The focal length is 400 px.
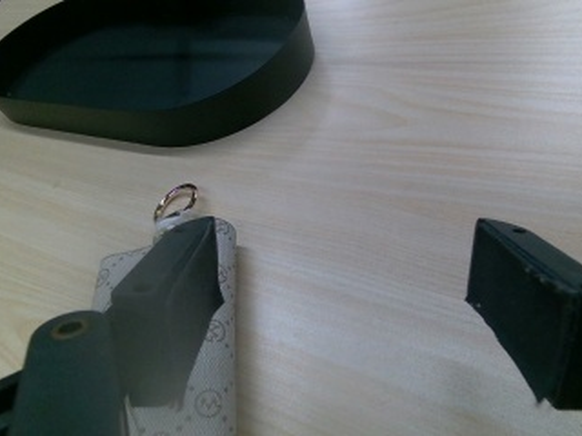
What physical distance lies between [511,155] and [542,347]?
5.28 inches

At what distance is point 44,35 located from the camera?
0.381 meters

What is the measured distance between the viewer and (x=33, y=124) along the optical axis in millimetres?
311

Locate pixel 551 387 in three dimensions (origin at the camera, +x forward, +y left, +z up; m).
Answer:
(0.070, -0.048, -0.031)

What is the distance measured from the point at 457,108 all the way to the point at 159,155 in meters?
0.178

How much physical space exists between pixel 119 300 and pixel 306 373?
10.0 cm

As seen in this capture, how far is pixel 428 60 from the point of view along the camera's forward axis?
236 mm

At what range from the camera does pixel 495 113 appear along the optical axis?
0.198m

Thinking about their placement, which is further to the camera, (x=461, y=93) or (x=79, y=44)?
(x=79, y=44)

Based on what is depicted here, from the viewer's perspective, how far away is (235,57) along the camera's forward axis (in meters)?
0.291

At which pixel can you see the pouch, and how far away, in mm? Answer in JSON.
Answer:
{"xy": [220, 362], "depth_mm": 138}

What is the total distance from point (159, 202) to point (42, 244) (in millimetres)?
72

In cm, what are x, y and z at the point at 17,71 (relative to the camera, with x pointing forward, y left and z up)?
(36.9, 24.9, 13.4)

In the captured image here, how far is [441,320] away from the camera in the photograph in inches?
5.74

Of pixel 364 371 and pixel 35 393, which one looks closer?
pixel 35 393

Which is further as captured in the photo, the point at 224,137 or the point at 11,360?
the point at 224,137

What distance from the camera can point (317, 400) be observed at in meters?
0.142

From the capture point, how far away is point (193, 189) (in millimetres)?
218
